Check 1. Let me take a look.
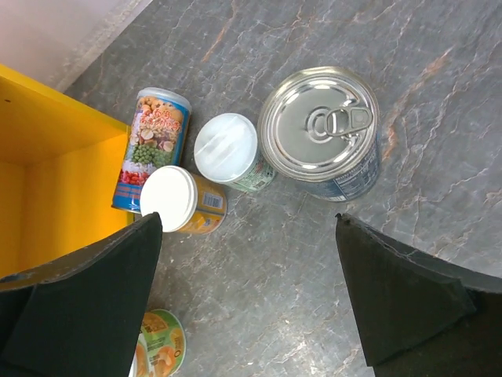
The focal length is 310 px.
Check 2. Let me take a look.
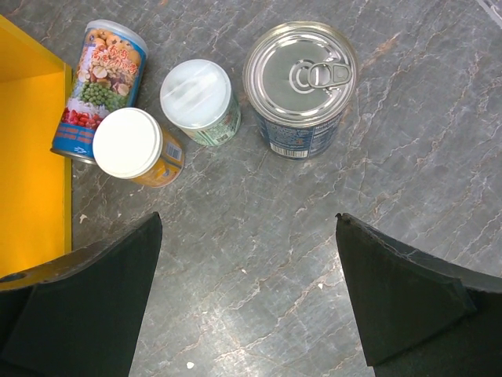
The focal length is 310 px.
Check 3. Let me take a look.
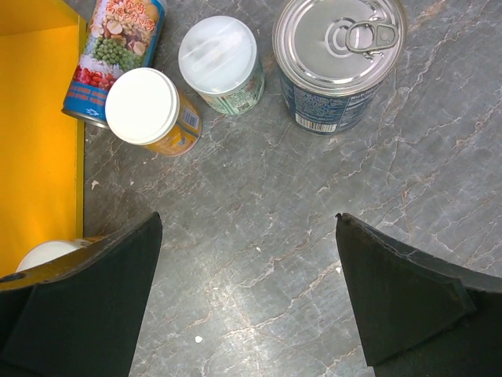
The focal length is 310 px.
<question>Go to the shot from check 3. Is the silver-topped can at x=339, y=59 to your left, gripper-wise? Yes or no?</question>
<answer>No.</answer>
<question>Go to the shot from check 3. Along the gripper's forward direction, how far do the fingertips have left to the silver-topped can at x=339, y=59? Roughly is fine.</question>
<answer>11cm.</answer>
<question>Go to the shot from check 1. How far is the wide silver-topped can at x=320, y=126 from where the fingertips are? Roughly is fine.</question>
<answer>10cm.</answer>
